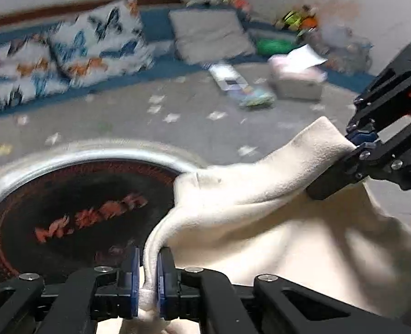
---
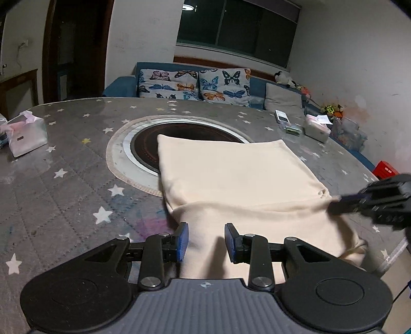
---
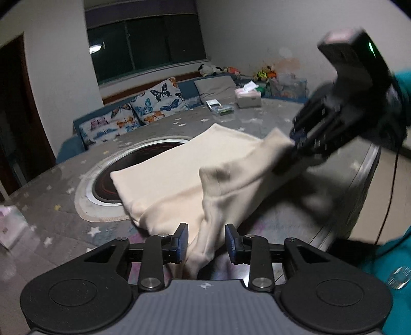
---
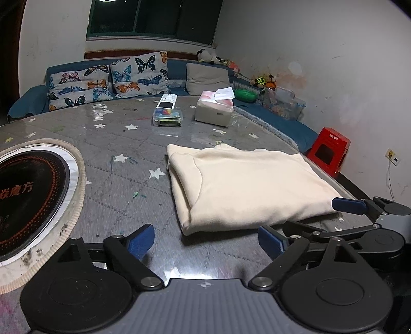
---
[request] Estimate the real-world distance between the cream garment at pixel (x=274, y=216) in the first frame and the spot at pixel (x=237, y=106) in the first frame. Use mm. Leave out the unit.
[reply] 394
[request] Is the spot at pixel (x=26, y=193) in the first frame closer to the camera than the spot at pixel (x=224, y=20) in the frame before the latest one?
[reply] yep
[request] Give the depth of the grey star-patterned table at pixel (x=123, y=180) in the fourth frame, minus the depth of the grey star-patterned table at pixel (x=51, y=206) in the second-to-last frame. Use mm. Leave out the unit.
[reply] -83
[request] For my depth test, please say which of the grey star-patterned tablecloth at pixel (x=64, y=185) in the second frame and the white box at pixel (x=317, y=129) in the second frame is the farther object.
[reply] white box
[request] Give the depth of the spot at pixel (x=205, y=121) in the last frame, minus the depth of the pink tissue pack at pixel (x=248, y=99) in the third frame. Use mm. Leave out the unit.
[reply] -184
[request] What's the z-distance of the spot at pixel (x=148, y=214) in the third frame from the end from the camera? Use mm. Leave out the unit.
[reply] 208
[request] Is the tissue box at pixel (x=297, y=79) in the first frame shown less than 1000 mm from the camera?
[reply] yep
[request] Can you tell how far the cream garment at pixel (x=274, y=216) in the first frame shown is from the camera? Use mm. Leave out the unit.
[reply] 198
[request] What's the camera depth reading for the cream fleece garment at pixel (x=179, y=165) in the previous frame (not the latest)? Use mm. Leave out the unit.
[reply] 352
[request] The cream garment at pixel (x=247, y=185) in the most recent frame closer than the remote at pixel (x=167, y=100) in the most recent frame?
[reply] yep
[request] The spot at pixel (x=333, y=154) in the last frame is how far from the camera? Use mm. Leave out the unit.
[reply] 1437
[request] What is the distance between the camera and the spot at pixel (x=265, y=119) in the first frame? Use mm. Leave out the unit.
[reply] 524
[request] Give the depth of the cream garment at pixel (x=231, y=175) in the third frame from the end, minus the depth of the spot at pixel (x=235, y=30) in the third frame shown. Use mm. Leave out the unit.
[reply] -1954
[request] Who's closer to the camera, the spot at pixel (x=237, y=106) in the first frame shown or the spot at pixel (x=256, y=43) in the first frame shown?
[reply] spot at pixel (x=237, y=106) in the first frame shown
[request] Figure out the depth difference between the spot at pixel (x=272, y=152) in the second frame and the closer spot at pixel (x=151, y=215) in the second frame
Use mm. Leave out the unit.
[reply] 180
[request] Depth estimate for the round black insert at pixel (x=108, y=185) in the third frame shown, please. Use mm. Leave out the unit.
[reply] 356
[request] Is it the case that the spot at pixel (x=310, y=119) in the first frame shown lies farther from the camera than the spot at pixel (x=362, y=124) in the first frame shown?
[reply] yep
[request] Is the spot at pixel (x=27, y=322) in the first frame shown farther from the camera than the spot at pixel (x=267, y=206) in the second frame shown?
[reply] nope
